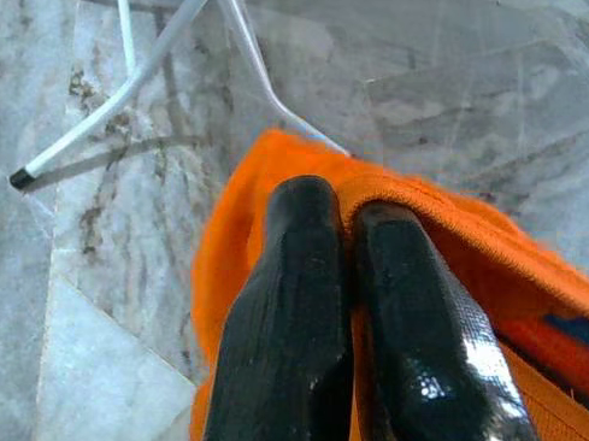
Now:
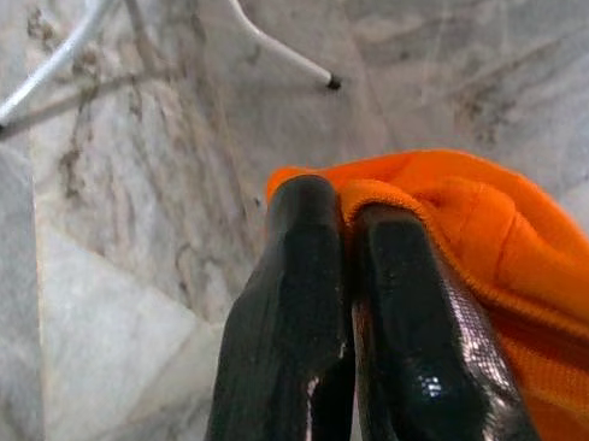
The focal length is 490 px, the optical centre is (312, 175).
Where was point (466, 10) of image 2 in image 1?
[485, 101]
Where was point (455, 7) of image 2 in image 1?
[475, 98]
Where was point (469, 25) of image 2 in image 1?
[487, 116]
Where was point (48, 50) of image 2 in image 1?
[86, 108]
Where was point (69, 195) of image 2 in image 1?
[86, 251]
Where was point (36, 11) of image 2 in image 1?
[80, 71]
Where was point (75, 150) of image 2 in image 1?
[97, 206]
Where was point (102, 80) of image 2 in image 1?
[132, 141]
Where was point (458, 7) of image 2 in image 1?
[477, 98]
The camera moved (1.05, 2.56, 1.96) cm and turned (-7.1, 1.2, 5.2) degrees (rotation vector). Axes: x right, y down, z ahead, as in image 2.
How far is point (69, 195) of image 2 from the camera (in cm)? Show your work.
In image 1: (86, 251)
Lens distortion: small
Corrected for the turn = (86, 251) rotated by (7.1, -1.2, -5.2) degrees = (82, 211)
Shift in y = 211 - 195 = 16 px
Pixels from centre = 211 - 175 = 36 px
Depth = (focal length * move down - pixels from centre * move ahead) / shift = (490 * 2.56 - 36 * 1.96) / 16 = (1254.4 - 70.56) / 16 = 1183.84 / 16 = 74.0 cm
